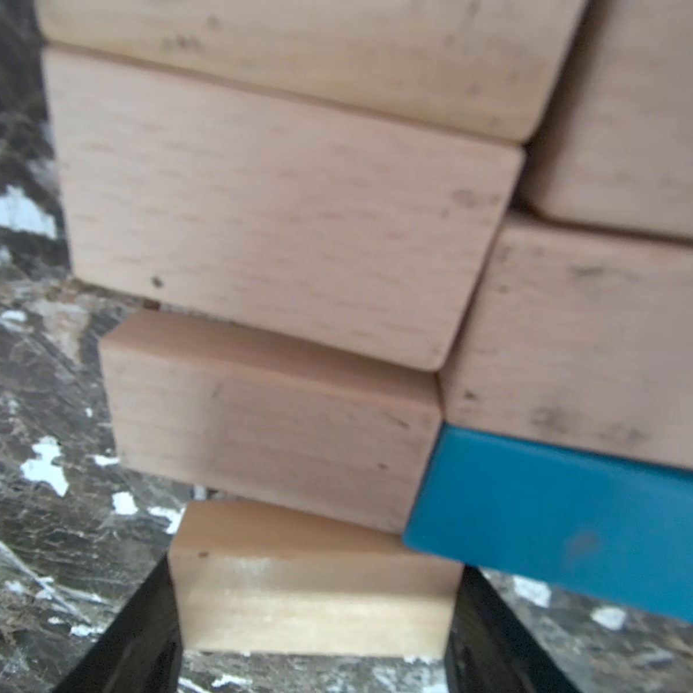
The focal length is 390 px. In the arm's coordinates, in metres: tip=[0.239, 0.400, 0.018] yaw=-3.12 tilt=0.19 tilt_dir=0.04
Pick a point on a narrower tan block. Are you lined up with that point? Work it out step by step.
Narrower tan block: at (438, 61)
Where the gripper would land: (314, 569)
Offset right in the image ≈ 0.014 m
Offset up in the image ≈ 0.095 m
Image right, in the arm's axes = (cos(yaw), sin(yaw)) = (cos(-3.12), sin(-3.12)) = (-1.000, -0.022)
Image up, in the arm's axes = (-sin(yaw), cos(yaw)) = (0.022, -1.000)
Move = offset right × image right + offset up × image up = 0.014 × (-1.000, -0.022) + 0.095 × (0.022, -1.000) = (-0.012, -0.095) m
Target = tip + move = (0.239, 0.400) + (-0.012, -0.095) = (0.227, 0.305) m
Length of the move = √((-0.012)² + (-0.095)²) = 0.096 m
Lined up (within 0.02 m)? 0.096 ≥ 0.02, so no
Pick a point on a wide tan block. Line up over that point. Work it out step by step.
Wide tan block: at (676, 354)
Where the gripper would land: (314, 569)
Offset right in the image ≈ 0.049 m
Offset up in the image ≈ 0.064 m
Image right, in the arm's axes = (cos(yaw), sin(yaw)) = (cos(-3.12), sin(-3.12)) = (-1.000, -0.022)
Image up, in the arm's axes = (-sin(yaw), cos(yaw)) = (0.022, -1.000)
Move = offset right × image right + offset up × image up = 0.049 × (-1.000, -0.022) + 0.064 × (0.022, -1.000) = (-0.048, -0.065) m
Target = tip + move = (0.239, 0.400) + (-0.048, -0.065) = (0.191, 0.335) m
Length of the move = √((-0.048)² + (-0.065)²) = 0.081 m
Lined up already (within 0.02 m)? 0.081 ≥ 0.02, so no
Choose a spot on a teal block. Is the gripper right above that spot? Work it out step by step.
Teal block: at (672, 542)
Where the gripper would land: (314, 569)
Offset right in the image ≈ 0.062 m
Offset up in the image ≈ 0.032 m
Image right, in the arm's axes = (cos(yaw), sin(yaw)) = (cos(-3.12), sin(-3.12)) = (-1.000, -0.022)
Image up, in the arm's axes = (-sin(yaw), cos(yaw)) = (0.022, -1.000)
Move = offset right × image right + offset up × image up = 0.062 × (-1.000, -0.022) + 0.032 × (0.022, -1.000) = (-0.061, -0.033) m
Target = tip + move = (0.239, 0.400) + (-0.061, -0.033) = (0.178, 0.367) m
Length of the move = √((-0.061)² + (-0.033)²) = 0.069 m
Lined up (within 0.02 m)? 0.069 ≥ 0.02, so no
